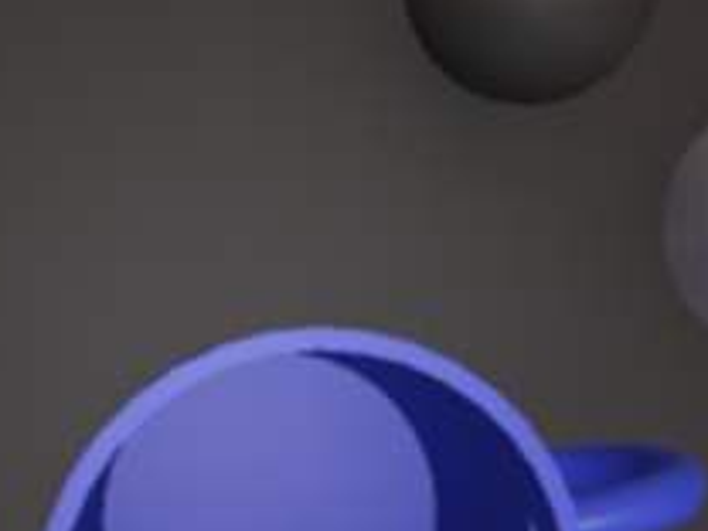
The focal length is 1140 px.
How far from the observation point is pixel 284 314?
260 millimetres

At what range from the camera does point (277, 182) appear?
0.859 ft

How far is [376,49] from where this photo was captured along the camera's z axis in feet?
0.878

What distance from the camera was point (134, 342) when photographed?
25.4cm

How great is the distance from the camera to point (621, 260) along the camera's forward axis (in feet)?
0.894
